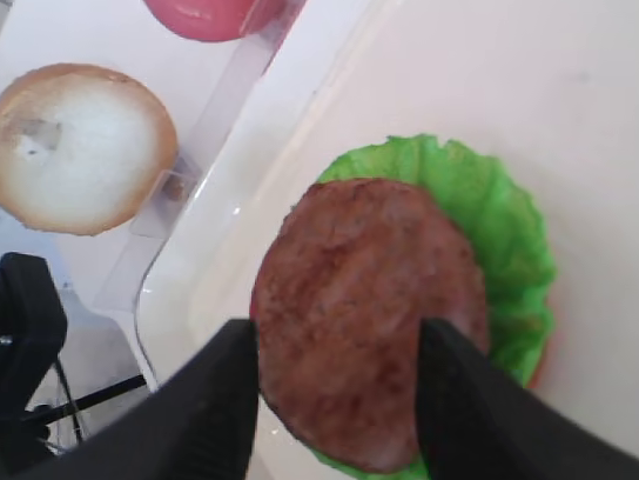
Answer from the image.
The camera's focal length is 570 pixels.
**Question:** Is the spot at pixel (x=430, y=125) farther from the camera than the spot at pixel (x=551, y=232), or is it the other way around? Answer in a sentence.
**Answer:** From the camera's viewpoint, the farther of the spot at pixel (x=430, y=125) and the spot at pixel (x=551, y=232) is the spot at pixel (x=430, y=125).

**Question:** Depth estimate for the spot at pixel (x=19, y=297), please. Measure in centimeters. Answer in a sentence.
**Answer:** The spot at pixel (x=19, y=297) is at a depth of 43.4 cm.

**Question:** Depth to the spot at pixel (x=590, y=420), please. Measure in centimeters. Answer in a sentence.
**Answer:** Seen from the camera, the spot at pixel (x=590, y=420) lies at a depth of 16.8 cm.

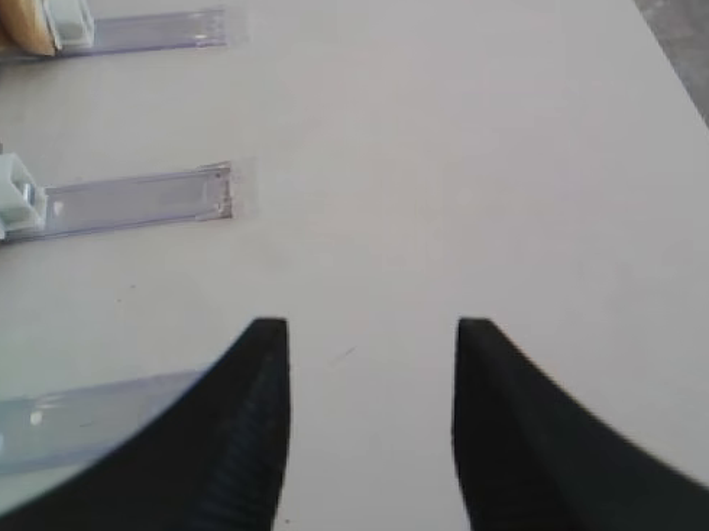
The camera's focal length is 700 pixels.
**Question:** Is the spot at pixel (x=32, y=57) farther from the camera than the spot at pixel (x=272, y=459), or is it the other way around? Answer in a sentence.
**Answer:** From the camera's viewpoint, the farther of the spot at pixel (x=32, y=57) and the spot at pixel (x=272, y=459) is the spot at pixel (x=32, y=57).

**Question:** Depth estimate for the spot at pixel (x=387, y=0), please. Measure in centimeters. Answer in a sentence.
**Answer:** The spot at pixel (x=387, y=0) is at a depth of 49.8 cm.

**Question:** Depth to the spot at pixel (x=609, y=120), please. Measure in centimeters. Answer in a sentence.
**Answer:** Seen from the camera, the spot at pixel (x=609, y=120) lies at a depth of 42.6 cm.

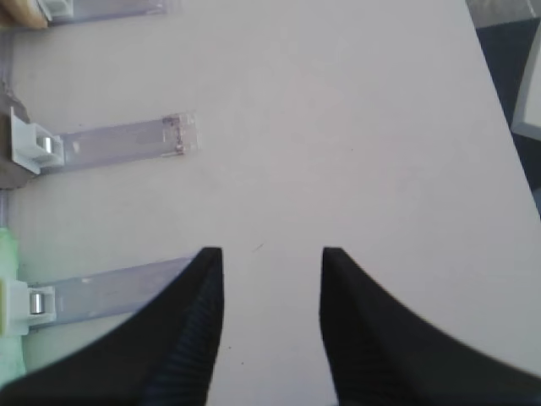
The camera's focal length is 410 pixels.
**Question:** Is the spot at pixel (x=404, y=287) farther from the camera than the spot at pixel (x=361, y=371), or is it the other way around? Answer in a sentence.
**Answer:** From the camera's viewpoint, the farther of the spot at pixel (x=404, y=287) and the spot at pixel (x=361, y=371) is the spot at pixel (x=404, y=287).

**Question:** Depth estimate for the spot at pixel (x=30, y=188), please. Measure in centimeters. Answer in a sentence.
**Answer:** The spot at pixel (x=30, y=188) is at a depth of 35.1 cm.

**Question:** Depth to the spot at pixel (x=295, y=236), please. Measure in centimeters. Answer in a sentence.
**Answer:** Seen from the camera, the spot at pixel (x=295, y=236) lies at a depth of 34.1 cm.

